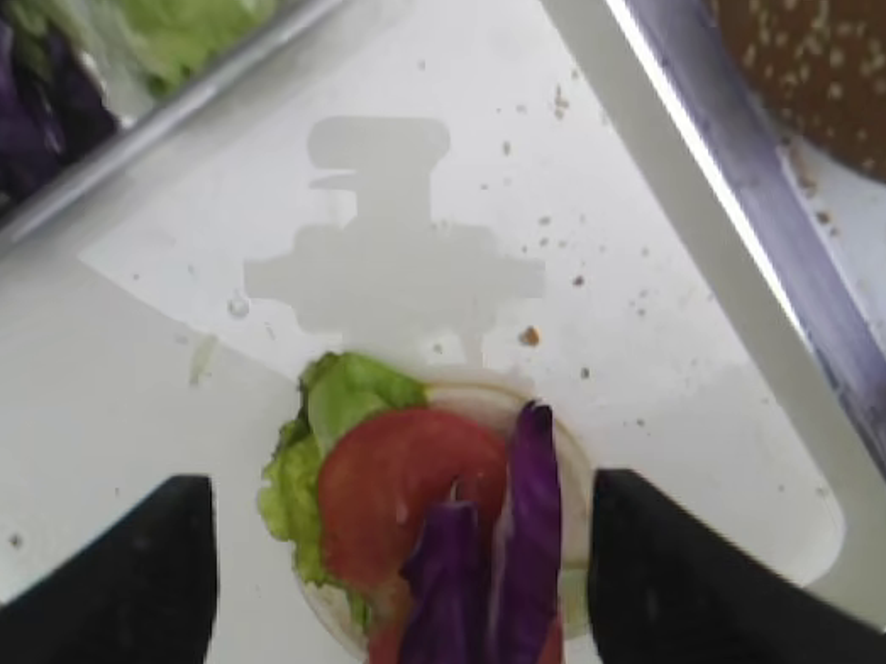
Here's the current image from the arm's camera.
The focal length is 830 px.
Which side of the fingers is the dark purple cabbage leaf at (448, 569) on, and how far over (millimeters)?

12 mm to the right

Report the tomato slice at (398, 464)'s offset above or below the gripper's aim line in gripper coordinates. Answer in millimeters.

40 mm down

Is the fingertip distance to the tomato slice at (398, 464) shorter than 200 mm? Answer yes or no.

yes

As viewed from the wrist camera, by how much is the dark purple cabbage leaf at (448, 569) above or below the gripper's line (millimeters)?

61 mm down

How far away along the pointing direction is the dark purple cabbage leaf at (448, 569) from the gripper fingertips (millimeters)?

72 mm

